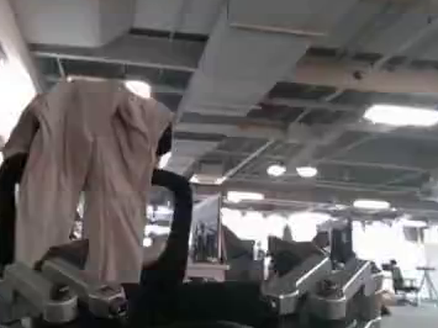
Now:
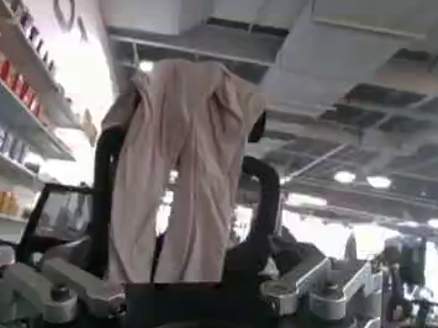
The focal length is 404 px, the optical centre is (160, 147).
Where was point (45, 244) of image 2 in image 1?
out of view
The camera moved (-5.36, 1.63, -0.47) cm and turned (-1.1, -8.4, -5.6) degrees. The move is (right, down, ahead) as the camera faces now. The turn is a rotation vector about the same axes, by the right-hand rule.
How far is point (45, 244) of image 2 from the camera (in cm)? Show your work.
Match in image 1: out of view, so can't triangulate
Estimated depth: about 109.4 cm
